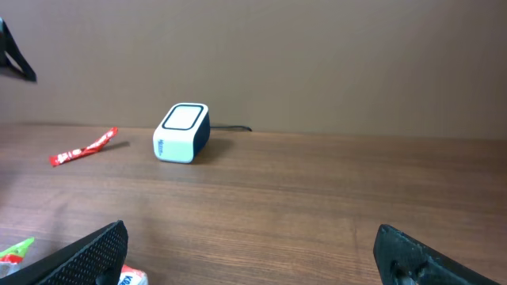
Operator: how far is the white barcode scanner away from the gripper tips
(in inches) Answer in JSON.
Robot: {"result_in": 17.0}
